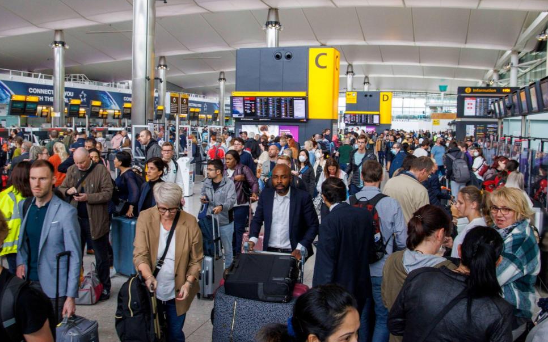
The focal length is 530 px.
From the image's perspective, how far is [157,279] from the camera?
11.3 feet

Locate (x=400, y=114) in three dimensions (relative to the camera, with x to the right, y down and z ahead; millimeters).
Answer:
(17021, -7635, 72729)

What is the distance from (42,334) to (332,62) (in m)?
14.0

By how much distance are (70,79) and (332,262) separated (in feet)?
148

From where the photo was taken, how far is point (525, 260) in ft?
9.59

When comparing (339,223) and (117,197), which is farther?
(117,197)

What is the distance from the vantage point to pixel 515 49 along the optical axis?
102 ft

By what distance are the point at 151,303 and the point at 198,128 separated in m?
22.1

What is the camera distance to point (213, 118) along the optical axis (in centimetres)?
4879

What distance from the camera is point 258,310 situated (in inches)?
130

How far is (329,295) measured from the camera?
1.74m

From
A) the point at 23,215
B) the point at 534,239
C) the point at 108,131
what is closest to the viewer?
the point at 534,239

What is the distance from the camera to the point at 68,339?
10.0 ft

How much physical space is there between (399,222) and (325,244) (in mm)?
745

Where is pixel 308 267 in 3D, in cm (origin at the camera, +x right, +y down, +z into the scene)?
(44, 126, 689)

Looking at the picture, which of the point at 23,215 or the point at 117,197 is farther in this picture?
the point at 117,197

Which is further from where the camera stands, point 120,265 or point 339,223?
point 120,265

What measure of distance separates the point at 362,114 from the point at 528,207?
3098 centimetres

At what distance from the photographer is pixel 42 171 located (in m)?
3.46

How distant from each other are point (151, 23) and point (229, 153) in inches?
285

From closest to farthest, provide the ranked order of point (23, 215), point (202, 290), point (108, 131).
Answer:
point (23, 215) → point (202, 290) → point (108, 131)

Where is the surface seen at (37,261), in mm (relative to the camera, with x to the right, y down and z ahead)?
(-1585, 609, 3498)

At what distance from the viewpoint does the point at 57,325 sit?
3.16 metres
